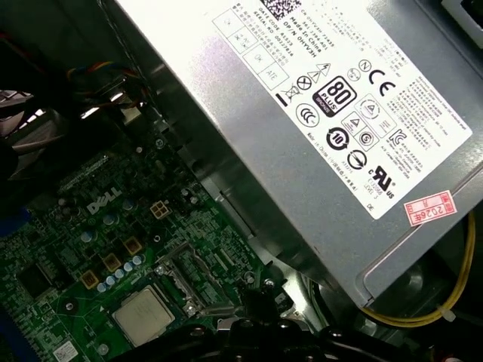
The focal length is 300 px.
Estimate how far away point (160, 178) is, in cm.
22.4
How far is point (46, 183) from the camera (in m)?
0.17
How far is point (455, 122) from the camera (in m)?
0.09
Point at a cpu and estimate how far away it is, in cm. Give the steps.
Position in the image: (145, 315)
Opposite edges: (124, 331), (163, 302)
Apparent size = √((163 - 124)² + (331 - 302)²) = 49 px
True size ≈ 3.3 cm
Distance from the camera = focal length · true size / apparent size = 300 · 3.3 / 49 = 20.2 cm
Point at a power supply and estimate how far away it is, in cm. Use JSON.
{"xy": [302, 135], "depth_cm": 8.7}
